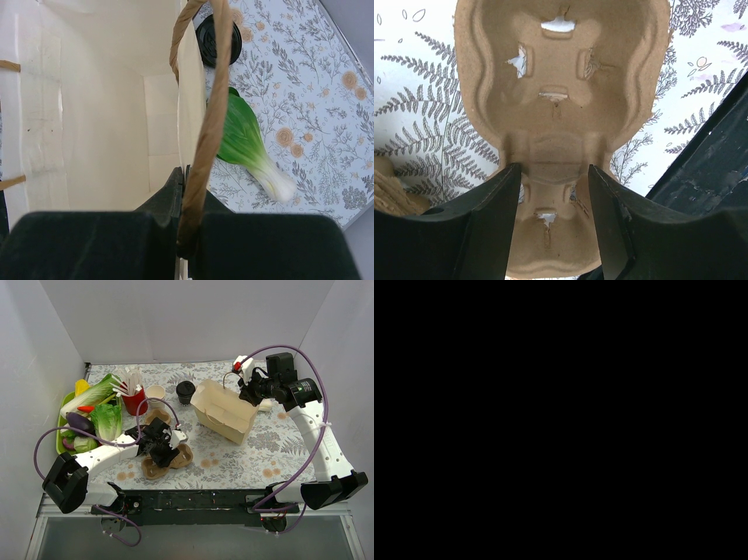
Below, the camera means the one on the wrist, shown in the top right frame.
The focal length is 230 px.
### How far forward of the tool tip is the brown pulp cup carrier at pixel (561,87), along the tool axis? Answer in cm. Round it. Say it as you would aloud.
Five centimetres

